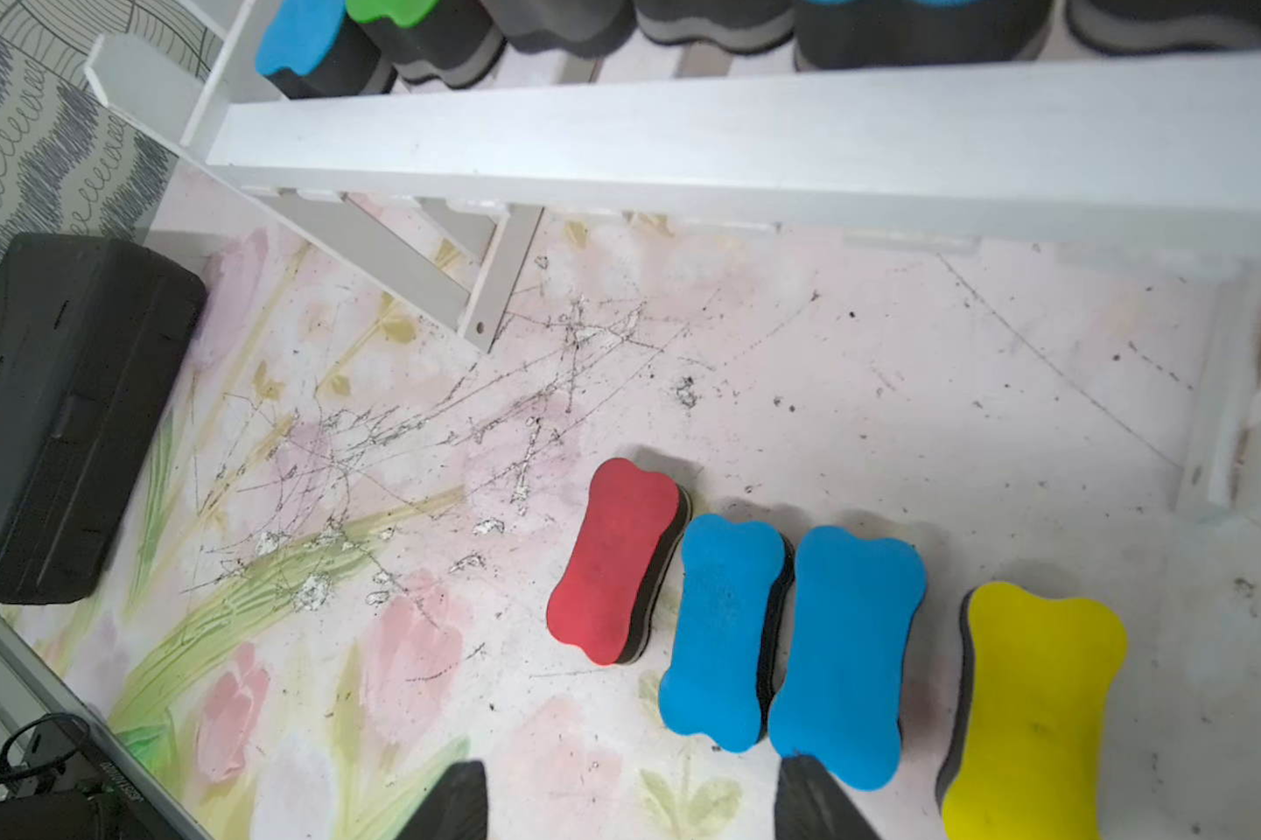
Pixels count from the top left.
Quick one: the red eraser at [615, 565] or the black case at [41, 415], which is farther out from the camera? Answer in a sentence.

Measured from the camera, the farther of the black case at [41, 415] and the red eraser at [615, 565] is the black case.

Does the red eraser at [615, 565] have a width larger than 5 cm?

No.

what's the real distance the black case at [41, 415] to the red eraser at [615, 565]
[centimetres] Answer in a sentence.

Measured point to point, the black case at [41, 415] and the red eraser at [615, 565] are 39.9 cm apart.

